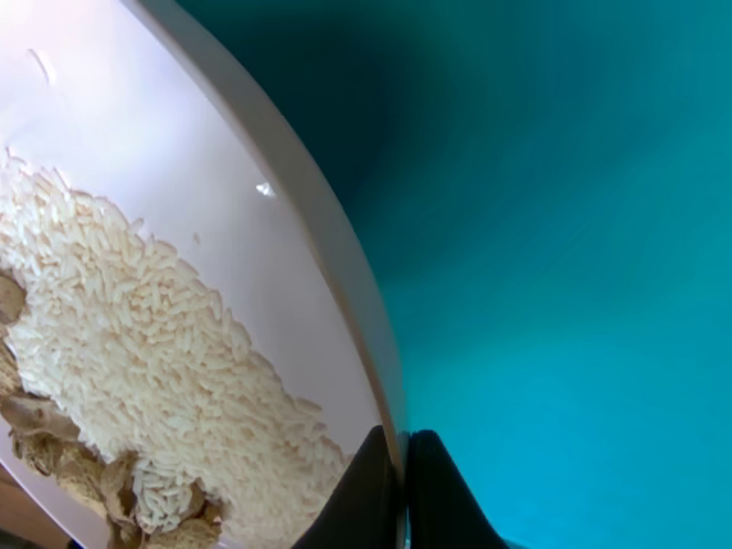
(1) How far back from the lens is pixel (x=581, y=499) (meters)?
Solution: Roughly 0.223 meters.
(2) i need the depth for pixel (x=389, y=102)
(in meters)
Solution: Roughly 0.169 meters.
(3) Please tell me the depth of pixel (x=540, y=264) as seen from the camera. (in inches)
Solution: Roughly 7.0 inches.
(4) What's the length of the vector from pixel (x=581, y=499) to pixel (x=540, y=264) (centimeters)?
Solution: Roughly 12.3 centimeters.
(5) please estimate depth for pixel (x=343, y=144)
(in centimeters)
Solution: Roughly 18.0 centimeters.
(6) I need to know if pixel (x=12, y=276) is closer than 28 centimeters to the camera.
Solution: Yes.
